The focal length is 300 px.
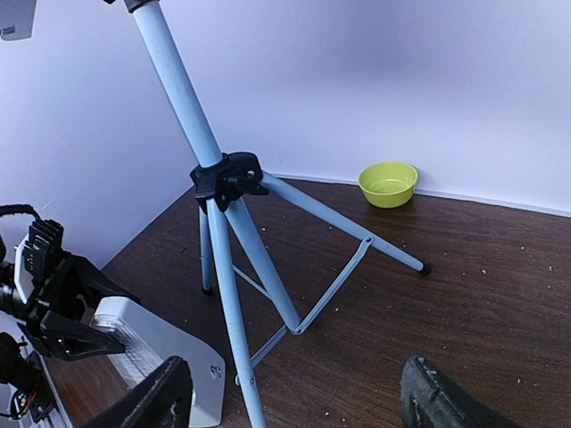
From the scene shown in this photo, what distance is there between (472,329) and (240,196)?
32.5cm

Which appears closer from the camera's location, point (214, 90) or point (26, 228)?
point (26, 228)

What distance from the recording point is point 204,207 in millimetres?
221

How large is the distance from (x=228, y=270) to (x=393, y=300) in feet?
0.877

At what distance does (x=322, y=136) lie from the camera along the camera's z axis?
0.647 m

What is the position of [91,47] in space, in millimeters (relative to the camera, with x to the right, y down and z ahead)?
(-514, -426, 587)

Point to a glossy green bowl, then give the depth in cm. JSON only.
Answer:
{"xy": [389, 183], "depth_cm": 57.5}

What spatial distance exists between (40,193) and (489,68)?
94.9 cm

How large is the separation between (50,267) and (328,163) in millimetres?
582

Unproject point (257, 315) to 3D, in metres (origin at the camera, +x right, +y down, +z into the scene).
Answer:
(-0.049, 0.157, 0.442)

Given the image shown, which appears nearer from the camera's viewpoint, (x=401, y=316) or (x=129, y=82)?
(x=401, y=316)

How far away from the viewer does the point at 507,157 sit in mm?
430

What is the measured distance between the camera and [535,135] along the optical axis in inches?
14.76

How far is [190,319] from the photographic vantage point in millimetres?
468

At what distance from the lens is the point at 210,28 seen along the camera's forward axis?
24.33 inches

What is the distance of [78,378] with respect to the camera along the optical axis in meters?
0.403

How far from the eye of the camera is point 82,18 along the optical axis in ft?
1.775

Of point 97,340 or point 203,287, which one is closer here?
point 97,340
